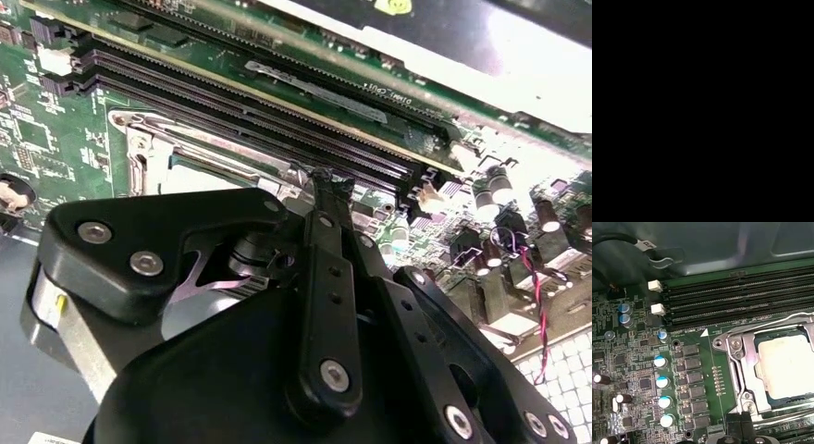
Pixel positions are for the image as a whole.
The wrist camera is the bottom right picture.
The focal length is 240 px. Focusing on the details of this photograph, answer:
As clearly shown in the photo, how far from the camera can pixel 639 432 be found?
173 millimetres

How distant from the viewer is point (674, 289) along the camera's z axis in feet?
0.65

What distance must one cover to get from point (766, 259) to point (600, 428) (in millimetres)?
182

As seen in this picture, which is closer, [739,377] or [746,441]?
[746,441]

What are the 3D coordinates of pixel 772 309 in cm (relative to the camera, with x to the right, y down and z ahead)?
(5.6, -1.9, 19.2)

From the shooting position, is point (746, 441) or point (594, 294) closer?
point (746, 441)

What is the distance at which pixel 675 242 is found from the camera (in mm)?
173

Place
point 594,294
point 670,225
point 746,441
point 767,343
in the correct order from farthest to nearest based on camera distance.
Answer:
point 594,294, point 767,343, point 670,225, point 746,441

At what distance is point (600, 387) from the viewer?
18.3 cm

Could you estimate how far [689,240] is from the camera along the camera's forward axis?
173 millimetres

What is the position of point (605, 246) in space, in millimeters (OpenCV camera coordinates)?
(-63, -56, 161)

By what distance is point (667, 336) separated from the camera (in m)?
0.18

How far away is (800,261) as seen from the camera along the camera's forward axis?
0.674 feet

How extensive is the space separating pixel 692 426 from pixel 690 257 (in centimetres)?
12.6

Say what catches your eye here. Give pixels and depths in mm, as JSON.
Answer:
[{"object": "cpu cover", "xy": [738, 353], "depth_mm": 182}]

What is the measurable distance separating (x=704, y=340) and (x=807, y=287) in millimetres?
97

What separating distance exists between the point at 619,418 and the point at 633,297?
0.09 metres

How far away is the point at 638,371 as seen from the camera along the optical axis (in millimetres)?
185
